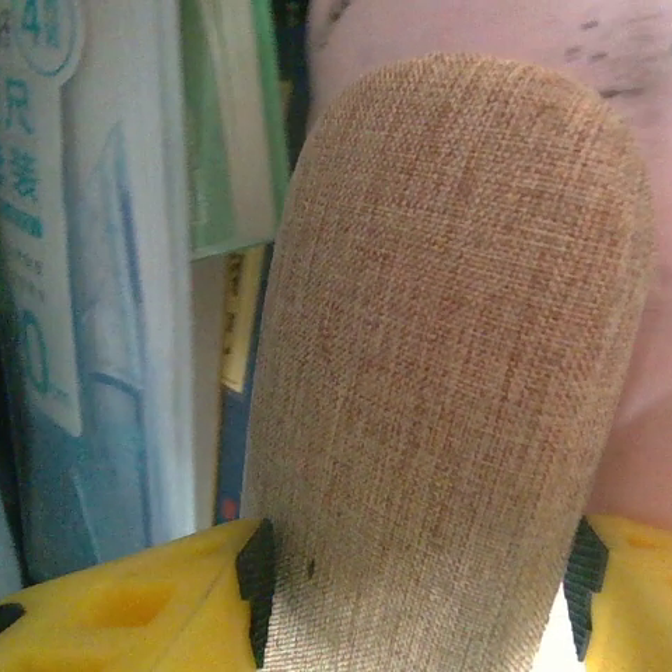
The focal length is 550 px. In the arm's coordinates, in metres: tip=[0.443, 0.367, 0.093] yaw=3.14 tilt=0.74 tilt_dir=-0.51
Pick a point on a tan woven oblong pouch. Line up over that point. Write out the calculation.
Tan woven oblong pouch: at (450, 322)
Where the gripper would land: (419, 546)
Gap right in the picture ≈ 0.009 m
Gap up in the picture ≈ 0.038 m
Picture right, in the arm's axes = (cos(yaw), sin(yaw)) = (cos(3.14), sin(3.14)) = (-1.000, 0.002)
Picture up, in the arm's axes = (-sin(yaw), cos(yaw)) = (-0.002, -1.000)
Move = gap right × picture right + gap up × picture up = 0.009 × (-1.000, 0.002) + 0.038 × (-0.002, -1.000) = (-0.009, -0.038) m
Target = tip + move = (0.443, 0.367) + (-0.009, -0.038) = (0.434, 0.329) m
Length of the move = √((-0.009)² + (-0.038)²) = 0.039 m
Lined up before the move (within 0.02 m)? 0.039 ≥ 0.02, so no
